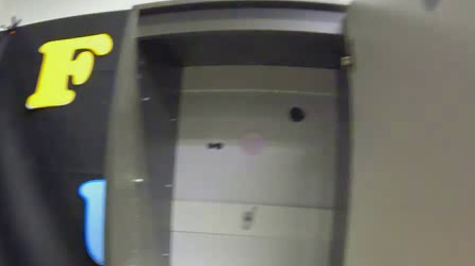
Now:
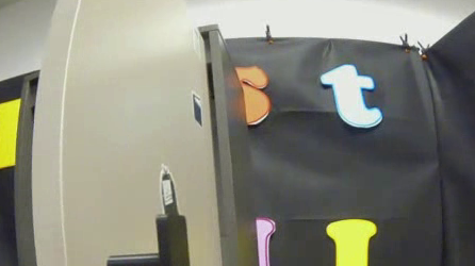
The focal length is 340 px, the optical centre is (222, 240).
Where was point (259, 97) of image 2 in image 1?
hidden
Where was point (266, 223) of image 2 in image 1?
hidden
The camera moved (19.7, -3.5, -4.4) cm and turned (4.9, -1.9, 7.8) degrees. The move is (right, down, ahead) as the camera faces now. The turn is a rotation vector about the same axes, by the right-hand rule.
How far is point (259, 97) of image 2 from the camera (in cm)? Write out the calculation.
In image 1: hidden, so can't triangulate
Depth by eye: about 105.3 cm
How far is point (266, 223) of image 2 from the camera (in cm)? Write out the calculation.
In image 1: hidden, so can't triangulate
Depth by eye: about 104.2 cm
